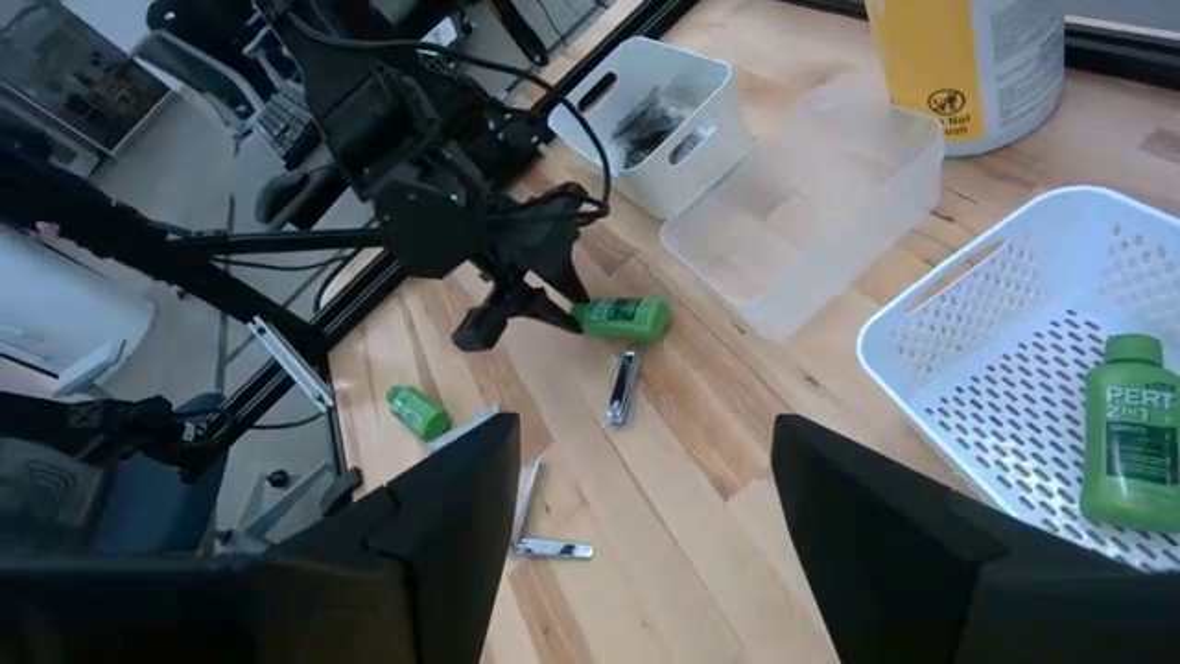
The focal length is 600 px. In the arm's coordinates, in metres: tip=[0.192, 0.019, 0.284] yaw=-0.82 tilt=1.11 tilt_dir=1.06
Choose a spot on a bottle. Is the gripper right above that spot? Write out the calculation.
Bottle: pixel (1132, 454)
Going straight down, the gripper lands: below the picture
Offset right in the picture ≈ 0.125 m
Offset up in the picture ≈ 0.077 m
Picture right, in the arm's axes = (cos(yaw), sin(yaw)) = (cos(-0.82), sin(-0.82)) = (0.682, -0.731)
Picture up, in the arm's axes = (-sin(yaw), cos(yaw)) = (0.731, 0.682)
Move = offset right × picture right + offset up × picture up = 0.125 × (0.682, -0.731) + 0.077 × (0.731, 0.682) = (0.142, -0.039) m
Goal = tip + move = (0.192, 0.019) + (0.142, -0.039) = (0.334, -0.020) m
Length of the move = √(0.142² + (-0.039)²) = 0.147 m
Lined up (within 0.02 m)? 0.147 ≥ 0.02, so no
